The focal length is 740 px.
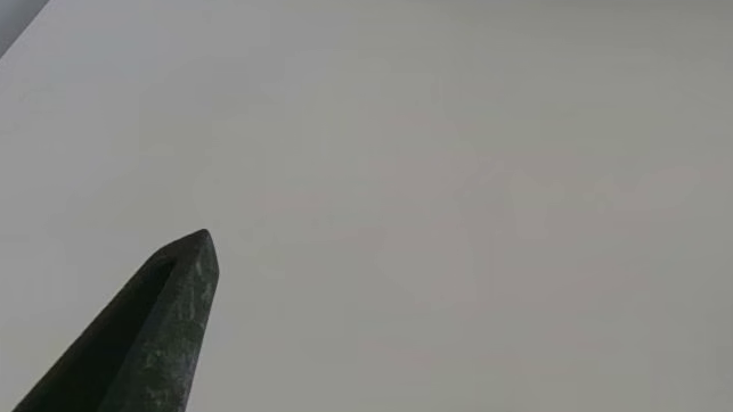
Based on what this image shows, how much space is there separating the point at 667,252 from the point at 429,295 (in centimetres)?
8.3

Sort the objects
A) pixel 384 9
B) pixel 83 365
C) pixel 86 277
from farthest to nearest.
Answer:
pixel 384 9, pixel 86 277, pixel 83 365

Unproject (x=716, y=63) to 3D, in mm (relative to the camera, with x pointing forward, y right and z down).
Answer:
(333, 161, -66)

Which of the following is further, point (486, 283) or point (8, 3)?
point (8, 3)

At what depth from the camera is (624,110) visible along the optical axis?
1.018 ft

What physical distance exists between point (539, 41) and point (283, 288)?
19.3 centimetres

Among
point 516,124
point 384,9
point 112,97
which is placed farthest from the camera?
point 384,9

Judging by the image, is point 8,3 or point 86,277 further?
point 8,3

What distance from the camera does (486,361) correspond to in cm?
21.5

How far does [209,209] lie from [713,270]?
18.3cm

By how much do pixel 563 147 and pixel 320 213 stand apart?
0.101m

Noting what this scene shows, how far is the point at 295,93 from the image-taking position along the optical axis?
1.132ft

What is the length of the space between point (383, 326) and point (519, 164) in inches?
3.77

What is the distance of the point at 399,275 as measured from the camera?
9.75 inches

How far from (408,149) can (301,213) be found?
55 millimetres

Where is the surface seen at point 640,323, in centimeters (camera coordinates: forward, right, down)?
(22.0, 8.5, 3.7)

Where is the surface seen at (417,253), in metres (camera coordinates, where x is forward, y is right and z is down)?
(0.255, 0.018, 0.017)

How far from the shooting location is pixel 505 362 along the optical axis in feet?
0.703

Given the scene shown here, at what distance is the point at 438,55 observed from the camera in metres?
0.361

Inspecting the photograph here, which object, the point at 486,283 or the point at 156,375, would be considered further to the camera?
the point at 486,283

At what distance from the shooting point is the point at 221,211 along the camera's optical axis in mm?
284

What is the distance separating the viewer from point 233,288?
9.90 inches

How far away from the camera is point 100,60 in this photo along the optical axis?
38.7 cm
